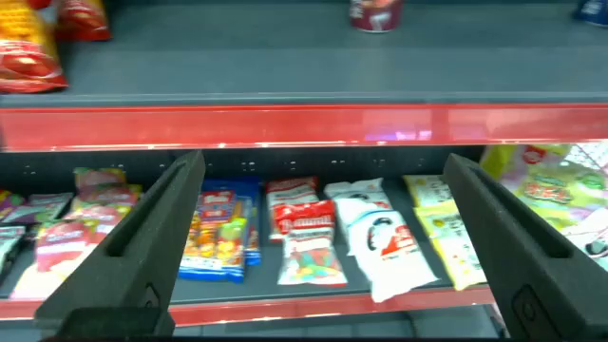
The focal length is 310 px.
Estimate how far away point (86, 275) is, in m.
0.07
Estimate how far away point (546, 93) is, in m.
0.28
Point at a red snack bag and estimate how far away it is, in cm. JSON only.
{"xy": [81, 20], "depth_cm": 33.4}
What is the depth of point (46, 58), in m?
0.27
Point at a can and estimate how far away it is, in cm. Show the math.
Location: (381, 20)
Opposite edges: (350, 16), (399, 16)
Apparent span = 399 - 350 = 49 px
True span ~ 5.7 cm
Depth = focal length * true span / apparent span = 310 * 5.7 / 49 = 36.1 cm
